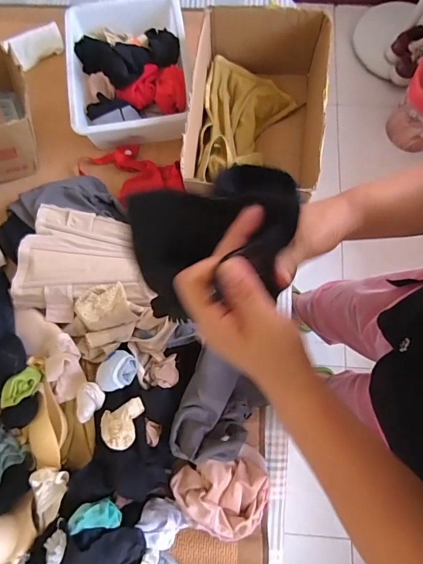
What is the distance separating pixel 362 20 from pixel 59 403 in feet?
5.652

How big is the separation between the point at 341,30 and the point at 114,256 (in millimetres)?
1436

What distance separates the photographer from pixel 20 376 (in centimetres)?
68.2

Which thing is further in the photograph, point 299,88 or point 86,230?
point 299,88

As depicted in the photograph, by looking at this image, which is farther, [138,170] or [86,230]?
[138,170]

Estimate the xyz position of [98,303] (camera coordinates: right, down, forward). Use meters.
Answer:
(-0.225, 0.042, 0.714)

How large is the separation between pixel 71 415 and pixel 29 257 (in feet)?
1.046

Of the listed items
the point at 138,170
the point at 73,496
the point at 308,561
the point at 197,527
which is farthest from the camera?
the point at 308,561

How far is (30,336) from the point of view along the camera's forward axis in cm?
73.5

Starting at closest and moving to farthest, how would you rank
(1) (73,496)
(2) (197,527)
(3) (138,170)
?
(1) (73,496) < (2) (197,527) < (3) (138,170)

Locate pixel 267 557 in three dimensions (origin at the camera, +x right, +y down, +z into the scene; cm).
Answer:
(9.6, 51.5, 71.2)

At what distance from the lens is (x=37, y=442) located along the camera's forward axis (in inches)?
26.73

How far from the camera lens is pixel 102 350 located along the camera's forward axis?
2.412 feet

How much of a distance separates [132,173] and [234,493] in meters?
0.724

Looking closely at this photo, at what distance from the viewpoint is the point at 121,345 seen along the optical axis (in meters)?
0.745

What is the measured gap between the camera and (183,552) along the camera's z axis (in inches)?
27.48

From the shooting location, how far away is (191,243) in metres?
0.302

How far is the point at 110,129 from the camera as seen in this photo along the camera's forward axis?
809mm

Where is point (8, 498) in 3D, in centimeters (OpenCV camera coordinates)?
(-39.1, 41.1, 68.7)

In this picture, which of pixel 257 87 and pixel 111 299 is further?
pixel 257 87

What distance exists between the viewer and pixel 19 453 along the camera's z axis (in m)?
0.711

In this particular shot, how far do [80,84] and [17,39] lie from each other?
0.256 meters

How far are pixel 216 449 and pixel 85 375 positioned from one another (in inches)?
11.15
